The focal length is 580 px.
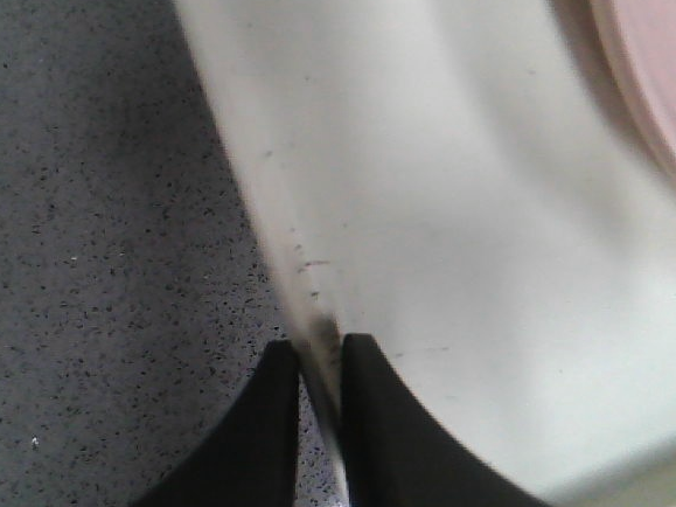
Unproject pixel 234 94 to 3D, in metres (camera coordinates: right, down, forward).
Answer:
(-0.022, -0.034, 0.122)

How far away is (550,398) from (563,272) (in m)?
0.03

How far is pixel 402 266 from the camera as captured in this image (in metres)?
0.13

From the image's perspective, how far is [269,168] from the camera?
12.4cm

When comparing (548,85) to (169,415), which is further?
(169,415)

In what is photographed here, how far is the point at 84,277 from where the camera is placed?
0.912 feet

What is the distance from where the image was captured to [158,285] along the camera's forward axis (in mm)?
279

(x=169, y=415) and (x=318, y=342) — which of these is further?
(x=169, y=415)

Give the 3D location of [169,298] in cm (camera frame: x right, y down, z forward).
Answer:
(-8.2, 2.2, 27.9)

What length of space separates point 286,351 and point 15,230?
22.9cm

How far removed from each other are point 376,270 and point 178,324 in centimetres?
17.5

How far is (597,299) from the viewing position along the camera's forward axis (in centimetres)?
13.8

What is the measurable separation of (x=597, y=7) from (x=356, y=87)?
56mm

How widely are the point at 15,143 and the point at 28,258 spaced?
0.191 ft

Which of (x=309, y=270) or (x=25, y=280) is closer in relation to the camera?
(x=309, y=270)

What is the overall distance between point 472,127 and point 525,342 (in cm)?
5.1

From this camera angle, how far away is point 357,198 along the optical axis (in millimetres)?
128

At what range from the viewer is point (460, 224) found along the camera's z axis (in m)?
0.13

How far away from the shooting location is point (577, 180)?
5.30 inches

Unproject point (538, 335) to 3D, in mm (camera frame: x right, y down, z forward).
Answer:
(46, 19, 137)

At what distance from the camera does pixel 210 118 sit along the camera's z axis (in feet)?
0.93
